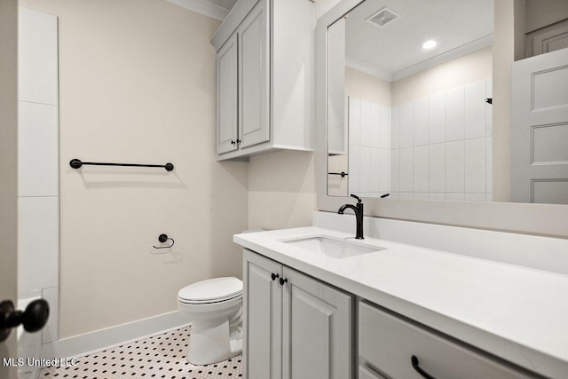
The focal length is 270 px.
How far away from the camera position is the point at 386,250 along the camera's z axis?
3.60ft

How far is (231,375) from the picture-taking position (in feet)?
5.32

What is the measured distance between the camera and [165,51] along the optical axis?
2.15 m

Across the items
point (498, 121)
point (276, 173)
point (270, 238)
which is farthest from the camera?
point (276, 173)

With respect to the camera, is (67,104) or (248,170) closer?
(67,104)

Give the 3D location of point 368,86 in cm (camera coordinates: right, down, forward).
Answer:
(46, -56, 149)

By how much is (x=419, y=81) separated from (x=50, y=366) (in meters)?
2.67

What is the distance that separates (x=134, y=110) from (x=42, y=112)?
0.52 m

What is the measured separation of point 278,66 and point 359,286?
1342 mm

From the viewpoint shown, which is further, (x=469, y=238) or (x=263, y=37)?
(x=263, y=37)

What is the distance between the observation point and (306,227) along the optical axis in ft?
5.68

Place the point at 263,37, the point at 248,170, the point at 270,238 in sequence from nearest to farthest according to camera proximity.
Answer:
1. the point at 270,238
2. the point at 263,37
3. the point at 248,170

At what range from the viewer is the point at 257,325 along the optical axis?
4.04 ft

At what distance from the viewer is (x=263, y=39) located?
166 centimetres

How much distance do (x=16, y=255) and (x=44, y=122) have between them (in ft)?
5.48

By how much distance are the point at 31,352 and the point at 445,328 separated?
6.78 ft

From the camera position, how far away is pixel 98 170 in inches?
75.1

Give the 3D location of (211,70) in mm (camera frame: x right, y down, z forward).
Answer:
(-622, -1022, 2352)

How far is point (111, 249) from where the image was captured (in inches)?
76.7

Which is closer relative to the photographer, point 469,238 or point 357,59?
point 469,238

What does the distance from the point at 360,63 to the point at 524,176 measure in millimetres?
961

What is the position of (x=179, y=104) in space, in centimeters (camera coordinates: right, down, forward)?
(-84, -69, 221)

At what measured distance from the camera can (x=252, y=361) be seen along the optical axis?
127 cm
